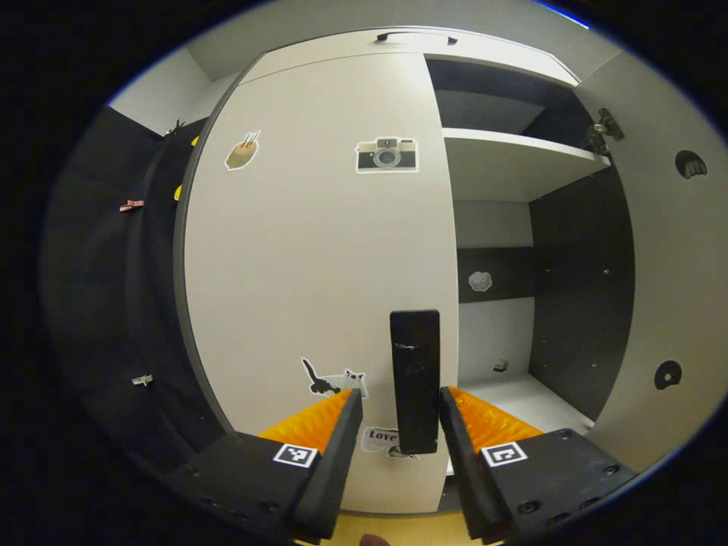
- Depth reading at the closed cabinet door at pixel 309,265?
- 19.0 centimeters.
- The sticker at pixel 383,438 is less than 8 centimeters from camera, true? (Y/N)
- N.
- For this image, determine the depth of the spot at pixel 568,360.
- 30.2 centimeters.
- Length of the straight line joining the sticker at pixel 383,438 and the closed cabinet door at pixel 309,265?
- 19.8 centimeters.
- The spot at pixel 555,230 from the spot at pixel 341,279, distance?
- 40.9 centimeters.
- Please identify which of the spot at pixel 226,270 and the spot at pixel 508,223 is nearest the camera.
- The spot at pixel 226,270.
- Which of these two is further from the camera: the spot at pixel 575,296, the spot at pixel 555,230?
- The spot at pixel 555,230.
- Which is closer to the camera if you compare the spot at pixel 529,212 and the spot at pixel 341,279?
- The spot at pixel 341,279.
